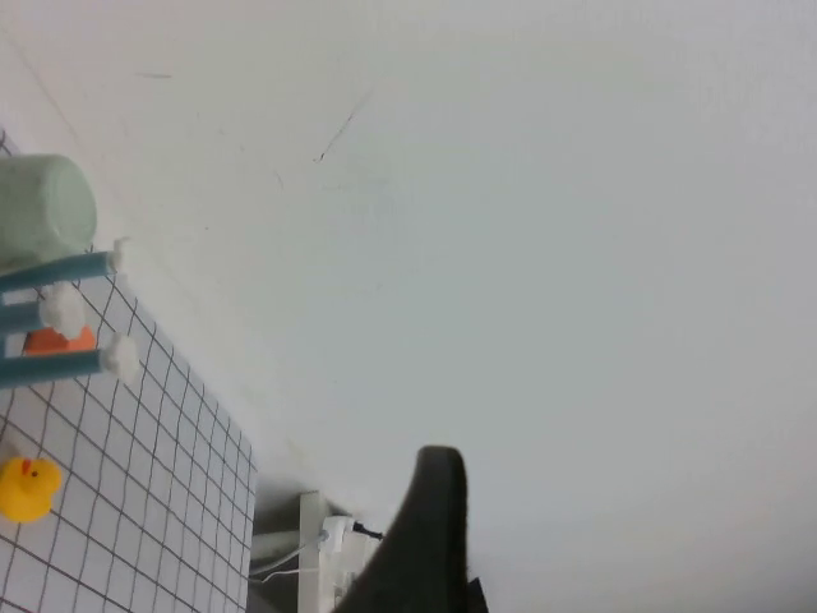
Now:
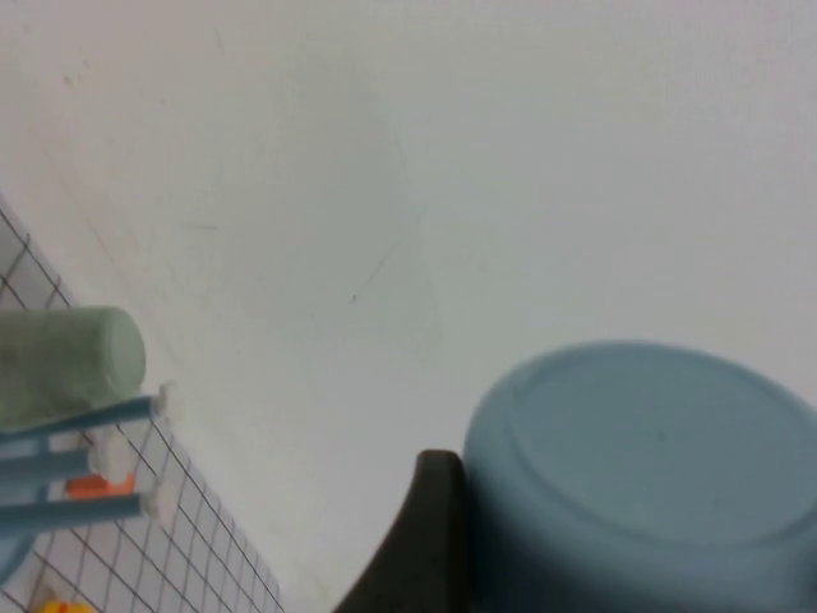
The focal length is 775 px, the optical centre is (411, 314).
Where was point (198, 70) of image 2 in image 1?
out of view
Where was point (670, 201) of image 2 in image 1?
[652, 52]
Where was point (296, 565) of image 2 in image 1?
[268, 428]
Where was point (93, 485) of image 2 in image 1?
[53, 343]
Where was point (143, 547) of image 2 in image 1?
[110, 408]
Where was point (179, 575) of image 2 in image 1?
[149, 436]
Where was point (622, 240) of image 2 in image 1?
[600, 96]
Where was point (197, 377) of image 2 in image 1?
[158, 239]
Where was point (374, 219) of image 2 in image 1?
[339, 68]
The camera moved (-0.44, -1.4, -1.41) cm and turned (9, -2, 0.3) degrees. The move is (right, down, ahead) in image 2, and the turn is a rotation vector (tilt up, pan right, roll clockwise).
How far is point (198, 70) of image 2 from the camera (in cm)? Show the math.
In image 1: out of view, so can't triangulate
Depth by eye: about 56.1 cm
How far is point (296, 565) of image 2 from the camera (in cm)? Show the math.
In image 1: (268, 428)
Lens distortion: small
Without the rotation = (268, 428) rotated by (-9, 2, -0.3) degrees = (292, 556)
Parallax in y = 556 - 565 = -9 px, too small to triangulate
Depth by eye: about 102.0 cm
